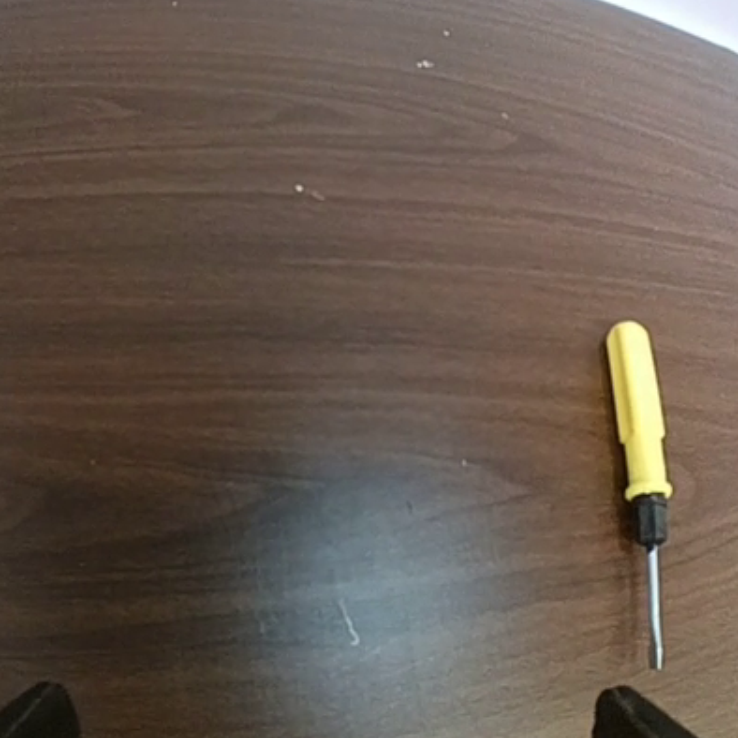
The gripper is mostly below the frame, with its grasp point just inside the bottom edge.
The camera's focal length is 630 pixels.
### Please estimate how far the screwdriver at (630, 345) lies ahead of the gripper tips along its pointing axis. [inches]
Roughly 6.9 inches.

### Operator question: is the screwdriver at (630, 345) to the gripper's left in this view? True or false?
False.

